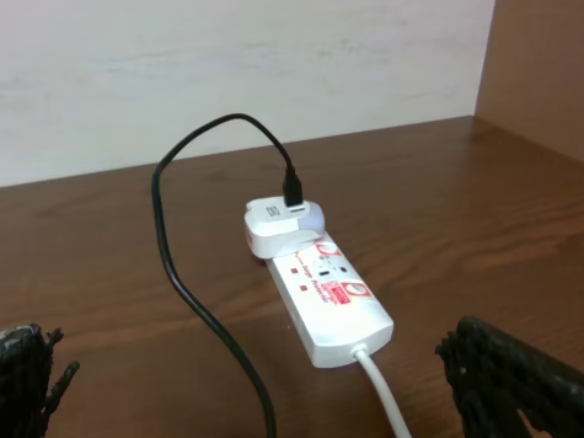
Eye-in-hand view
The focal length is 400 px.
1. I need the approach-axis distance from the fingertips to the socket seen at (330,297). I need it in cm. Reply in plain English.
The socket seen at (330,297): 18.3 cm.
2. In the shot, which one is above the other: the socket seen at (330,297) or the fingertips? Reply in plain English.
In the shot, the socket seen at (330,297) is above the fingertips.
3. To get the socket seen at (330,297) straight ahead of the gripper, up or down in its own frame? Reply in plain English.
Move down.
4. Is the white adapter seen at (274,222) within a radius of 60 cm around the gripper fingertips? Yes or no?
Yes.
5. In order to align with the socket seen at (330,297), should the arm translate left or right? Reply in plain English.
Confirmed: right.
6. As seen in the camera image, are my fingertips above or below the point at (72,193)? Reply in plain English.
In the camera image, the fingertips are below the point at (72,193).
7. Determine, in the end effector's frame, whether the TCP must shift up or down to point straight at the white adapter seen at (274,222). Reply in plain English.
Move the gripper down.
